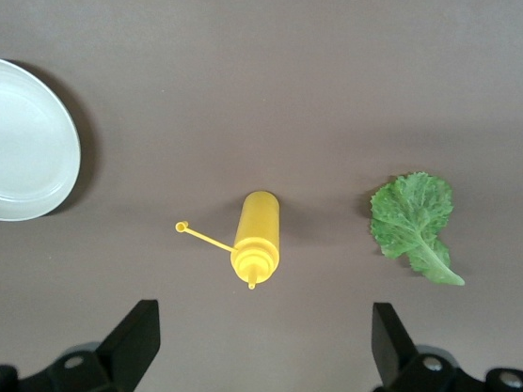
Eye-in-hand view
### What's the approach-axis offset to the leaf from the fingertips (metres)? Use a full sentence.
Ignoring sideways offset, the leaf is ahead of the fingertips along the gripper's pointing direction by 0.304 metres.

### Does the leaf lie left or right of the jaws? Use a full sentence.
For alignment with the leaf, the direction of travel is right.

